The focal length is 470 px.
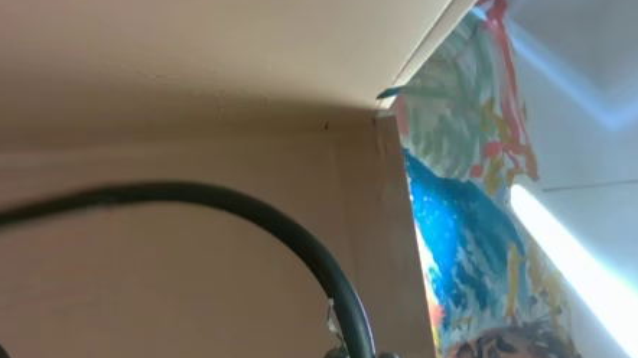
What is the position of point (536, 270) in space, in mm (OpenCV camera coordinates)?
(1286, 541, 2628)

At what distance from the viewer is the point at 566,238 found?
97.82 inches

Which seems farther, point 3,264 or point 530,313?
point 530,313

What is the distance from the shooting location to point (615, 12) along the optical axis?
253.6 cm

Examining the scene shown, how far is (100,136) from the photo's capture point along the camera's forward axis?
33.93 inches

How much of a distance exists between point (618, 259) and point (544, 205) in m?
0.51

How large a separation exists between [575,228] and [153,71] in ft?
8.55

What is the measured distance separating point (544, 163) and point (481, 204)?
48.3cm

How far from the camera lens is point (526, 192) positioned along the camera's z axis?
103.20 inches

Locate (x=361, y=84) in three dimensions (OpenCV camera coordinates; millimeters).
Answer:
(74, -160, 805)

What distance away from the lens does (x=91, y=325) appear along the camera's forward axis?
0.85 metres

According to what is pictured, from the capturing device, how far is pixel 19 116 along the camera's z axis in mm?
739

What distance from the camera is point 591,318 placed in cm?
241.0

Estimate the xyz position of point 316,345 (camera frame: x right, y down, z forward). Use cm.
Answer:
(-0.3, 32.0, 88.4)

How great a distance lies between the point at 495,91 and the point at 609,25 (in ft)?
2.37

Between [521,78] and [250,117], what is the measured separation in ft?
8.12

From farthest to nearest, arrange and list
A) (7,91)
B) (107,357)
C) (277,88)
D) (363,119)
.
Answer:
(363,119) > (107,357) > (277,88) > (7,91)

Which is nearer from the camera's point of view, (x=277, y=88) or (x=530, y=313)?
(x=277, y=88)

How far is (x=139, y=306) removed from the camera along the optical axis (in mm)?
866

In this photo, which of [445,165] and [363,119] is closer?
[363,119]

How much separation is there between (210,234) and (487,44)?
2.55 m

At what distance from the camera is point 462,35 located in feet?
9.55

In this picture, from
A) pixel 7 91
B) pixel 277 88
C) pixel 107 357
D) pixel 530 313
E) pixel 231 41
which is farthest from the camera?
pixel 530 313
